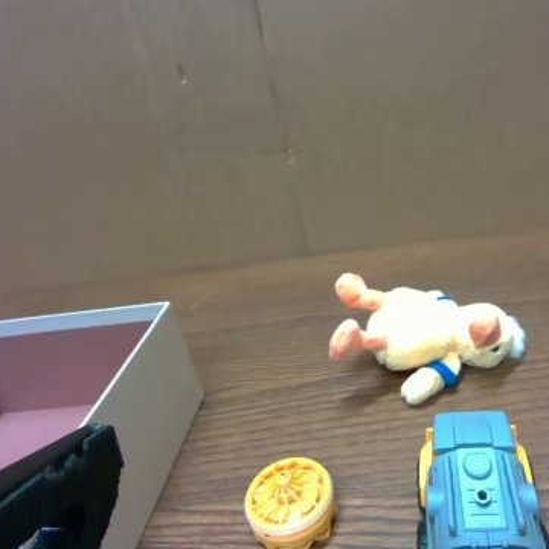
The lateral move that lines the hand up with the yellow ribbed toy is 34 mm left.
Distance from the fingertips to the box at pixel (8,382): 438 mm.
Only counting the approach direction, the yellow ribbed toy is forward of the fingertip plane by 129 mm.
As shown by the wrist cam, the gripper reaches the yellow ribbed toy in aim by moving down.
